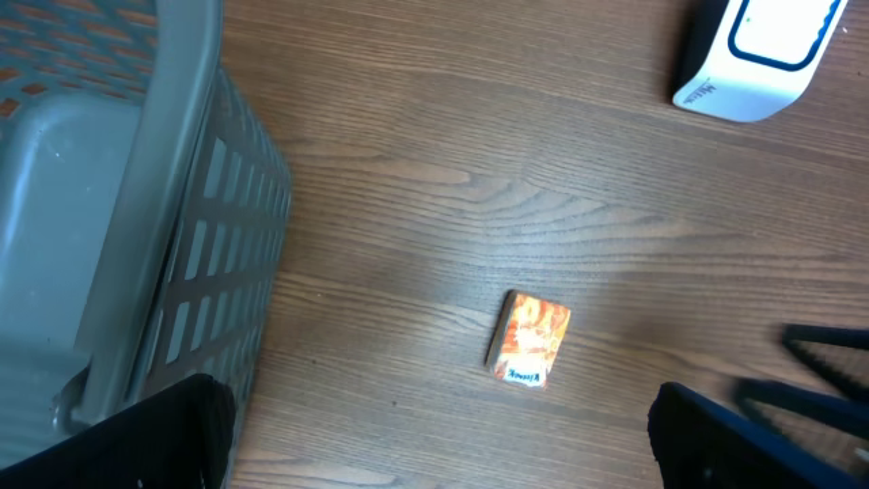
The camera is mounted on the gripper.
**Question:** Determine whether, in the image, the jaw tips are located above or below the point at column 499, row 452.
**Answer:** above

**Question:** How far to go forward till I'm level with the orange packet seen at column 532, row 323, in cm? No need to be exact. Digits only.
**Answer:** 24

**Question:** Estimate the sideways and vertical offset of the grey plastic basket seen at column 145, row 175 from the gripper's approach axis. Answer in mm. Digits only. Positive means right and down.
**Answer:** (-76, -38)

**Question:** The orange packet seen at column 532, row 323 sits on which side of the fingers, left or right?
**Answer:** right

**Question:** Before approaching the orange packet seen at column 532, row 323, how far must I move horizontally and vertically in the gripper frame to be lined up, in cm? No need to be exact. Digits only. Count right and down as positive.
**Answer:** (8, 15)

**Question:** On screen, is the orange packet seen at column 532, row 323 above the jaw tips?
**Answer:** yes

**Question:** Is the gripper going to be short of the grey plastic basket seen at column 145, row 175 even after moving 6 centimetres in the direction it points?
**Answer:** no

